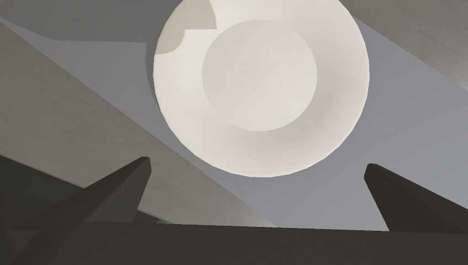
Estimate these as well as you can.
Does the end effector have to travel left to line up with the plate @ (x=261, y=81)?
no

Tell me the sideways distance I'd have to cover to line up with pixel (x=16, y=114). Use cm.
24.0 cm left

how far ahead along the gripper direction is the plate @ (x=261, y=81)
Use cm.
15.7 cm

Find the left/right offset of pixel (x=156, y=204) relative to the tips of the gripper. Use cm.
9.0 cm left

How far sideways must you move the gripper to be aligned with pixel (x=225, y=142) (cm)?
2.2 cm left

